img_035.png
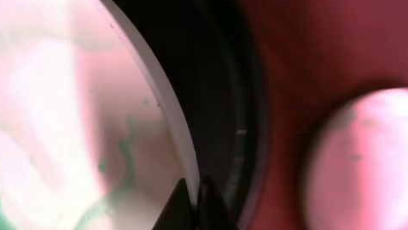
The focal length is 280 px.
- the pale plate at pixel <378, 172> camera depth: 30.1 centimetres
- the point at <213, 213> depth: 7.0 centimetres
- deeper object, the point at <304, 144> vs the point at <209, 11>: the point at <304, 144>
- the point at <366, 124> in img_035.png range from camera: 27.9 centimetres
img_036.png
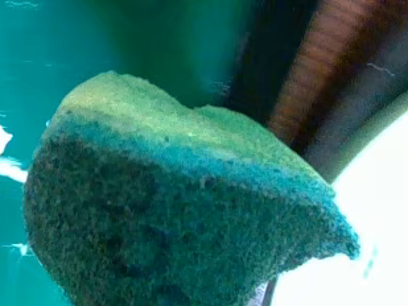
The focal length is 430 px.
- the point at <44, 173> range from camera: 6.7 centimetres
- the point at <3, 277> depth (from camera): 15.4 centimetres
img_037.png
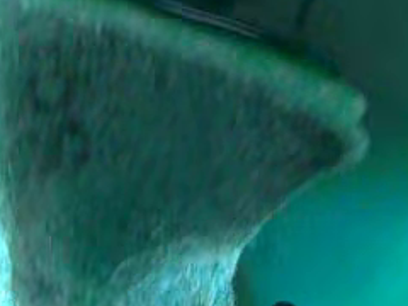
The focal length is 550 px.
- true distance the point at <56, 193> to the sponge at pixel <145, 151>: 1.7 centimetres
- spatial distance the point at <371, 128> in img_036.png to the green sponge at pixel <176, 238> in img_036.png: 11.9 centimetres
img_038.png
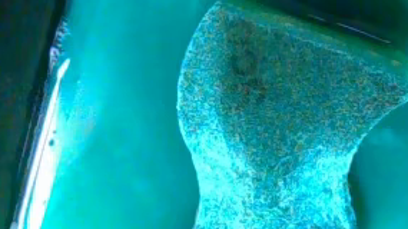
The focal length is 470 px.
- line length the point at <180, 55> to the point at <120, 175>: 5.4 centimetres
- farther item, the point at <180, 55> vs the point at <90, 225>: the point at <90, 225>
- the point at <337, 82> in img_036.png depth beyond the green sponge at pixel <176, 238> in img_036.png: 8.9 centimetres
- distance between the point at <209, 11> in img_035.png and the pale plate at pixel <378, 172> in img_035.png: 24.4 centimetres
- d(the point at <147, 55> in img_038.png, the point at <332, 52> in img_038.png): 7.1 centimetres
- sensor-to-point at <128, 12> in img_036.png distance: 12.9 centimetres
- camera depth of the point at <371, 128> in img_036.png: 16.2 centimetres
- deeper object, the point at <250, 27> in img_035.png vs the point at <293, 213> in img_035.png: the point at <293, 213> in img_035.png
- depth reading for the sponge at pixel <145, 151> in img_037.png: 9.2 centimetres
